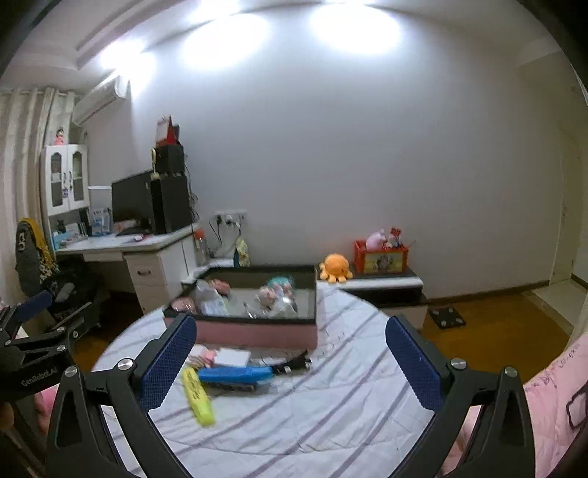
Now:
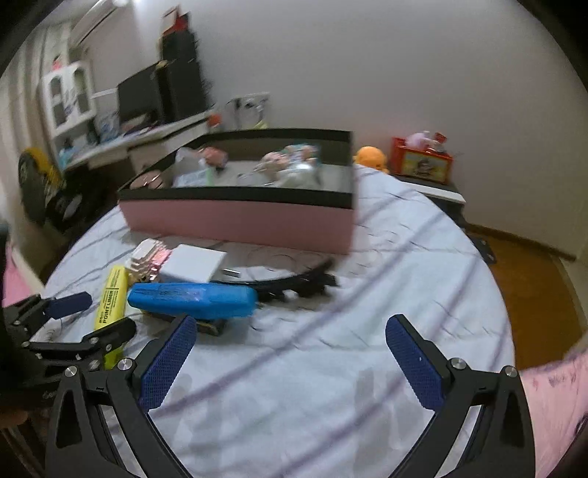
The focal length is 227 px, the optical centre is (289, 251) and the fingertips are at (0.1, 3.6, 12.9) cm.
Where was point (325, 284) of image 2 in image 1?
[305, 362]
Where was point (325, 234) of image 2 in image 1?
[302, 338]
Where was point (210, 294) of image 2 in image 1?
[250, 371]
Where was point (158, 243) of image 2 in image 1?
[204, 346]
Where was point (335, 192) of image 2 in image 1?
[306, 319]
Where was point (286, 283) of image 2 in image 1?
[284, 364]
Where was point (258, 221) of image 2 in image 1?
[265, 335]
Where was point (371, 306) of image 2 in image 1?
[329, 370]
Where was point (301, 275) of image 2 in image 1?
[291, 360]
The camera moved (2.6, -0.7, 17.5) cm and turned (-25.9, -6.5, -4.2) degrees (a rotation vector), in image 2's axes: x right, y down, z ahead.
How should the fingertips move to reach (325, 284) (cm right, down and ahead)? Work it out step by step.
In image 1: (305, 362)
Lens distortion: too large to triangulate
Depth ≈ 15.3 cm
Right of the camera = (x - centre x) * depth / focal length = (325 - 289) * 15.3 / 227 = 2.4 cm
Down from the camera = (y - centre y) * depth / focal length = (284 - 251) * 15.3 / 227 = 2.2 cm
From the fingertips = (right, down, depth) - fingertips = (2.4, 2.2, 15.3) - (0.1, 3.6, 12.9) = (2.3, -1.4, 2.4) cm
If I closed now, would that point be between the fingertips? no
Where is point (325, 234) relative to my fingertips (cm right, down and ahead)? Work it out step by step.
In image 1: (302, 338)
Lens distortion: small
Corrected for the turn = (302, 338) rotated by (25.9, 6.5, 4.2) degrees = (324, 233)
Parallax in x = 324 - 325 = -1 px, too small to triangulate
Depth ≈ 18.5 cm
Right of the camera = (x - centre x) * depth / focal length = (325 - 289) * 18.5 / 227 = 2.9 cm
Down from the camera = (y - centre y) * depth / focal length = (234 - 251) * 18.5 / 227 = -1.4 cm
From the fingertips = (right, down, depth) - fingertips = (2.9, -1.4, 18.5) - (0.1, 3.6, 12.9) = (2.8, -5.0, 5.6) cm
If I closed now, would that point be between the fingertips? no
